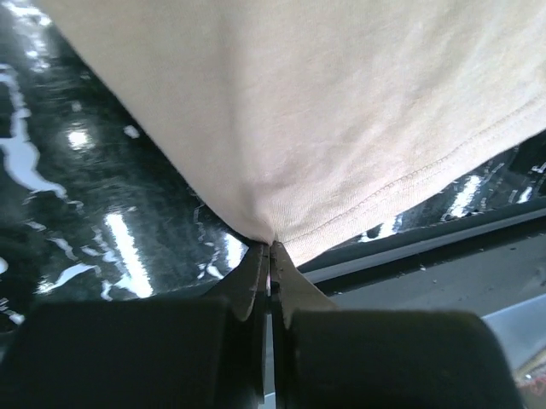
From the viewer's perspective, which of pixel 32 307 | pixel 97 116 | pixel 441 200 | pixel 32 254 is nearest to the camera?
pixel 32 307

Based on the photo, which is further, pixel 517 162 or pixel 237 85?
pixel 517 162

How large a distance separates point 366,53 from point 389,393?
9.9cm

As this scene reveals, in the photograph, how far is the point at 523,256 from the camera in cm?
26.4

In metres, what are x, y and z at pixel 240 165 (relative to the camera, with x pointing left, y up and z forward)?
(0.012, 0.014, 0.115)

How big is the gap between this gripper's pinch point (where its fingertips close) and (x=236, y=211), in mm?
29

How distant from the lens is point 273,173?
12.2 centimetres

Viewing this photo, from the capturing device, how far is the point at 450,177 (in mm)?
159

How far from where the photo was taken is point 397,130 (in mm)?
128

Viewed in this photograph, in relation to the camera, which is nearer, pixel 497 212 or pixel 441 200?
pixel 441 200

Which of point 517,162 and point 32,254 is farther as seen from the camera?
point 517,162

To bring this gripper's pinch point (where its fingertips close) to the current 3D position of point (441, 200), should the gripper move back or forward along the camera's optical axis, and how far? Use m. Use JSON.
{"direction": "forward", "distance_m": 0.027}

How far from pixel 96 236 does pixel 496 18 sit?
6.17 inches

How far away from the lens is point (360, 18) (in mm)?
96

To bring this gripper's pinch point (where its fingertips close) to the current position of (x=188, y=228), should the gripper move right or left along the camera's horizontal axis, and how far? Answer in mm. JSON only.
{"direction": "left", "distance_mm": 32}

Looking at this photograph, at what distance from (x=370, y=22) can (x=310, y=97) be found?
2.7 centimetres

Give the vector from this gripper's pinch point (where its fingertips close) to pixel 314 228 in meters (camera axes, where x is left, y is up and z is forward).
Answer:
(-0.020, 0.010, 0.000)

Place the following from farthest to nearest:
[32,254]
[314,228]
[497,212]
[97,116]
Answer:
1. [497,212]
2. [314,228]
3. [32,254]
4. [97,116]

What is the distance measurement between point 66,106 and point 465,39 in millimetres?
126

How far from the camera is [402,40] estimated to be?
4.12 inches

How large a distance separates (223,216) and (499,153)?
0.463ft

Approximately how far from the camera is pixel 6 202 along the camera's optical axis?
10.0 centimetres

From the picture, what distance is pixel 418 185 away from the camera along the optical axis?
6.08 inches

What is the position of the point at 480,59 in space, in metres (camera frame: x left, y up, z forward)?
(-0.075, 0.054, 0.119)

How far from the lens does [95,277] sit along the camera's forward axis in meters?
0.131

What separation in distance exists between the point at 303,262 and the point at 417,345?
3.35 inches

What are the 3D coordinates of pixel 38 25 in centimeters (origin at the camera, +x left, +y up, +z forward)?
(5.4, 4.2, 7.6)
